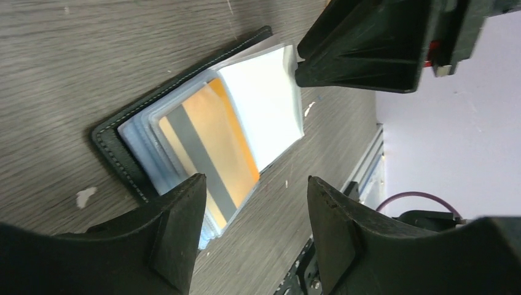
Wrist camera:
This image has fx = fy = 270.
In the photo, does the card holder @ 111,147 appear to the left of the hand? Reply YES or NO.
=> YES
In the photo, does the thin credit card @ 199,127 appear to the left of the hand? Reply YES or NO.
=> YES
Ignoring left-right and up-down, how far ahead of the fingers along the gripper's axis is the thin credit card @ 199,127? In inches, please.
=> ~1.1 inches
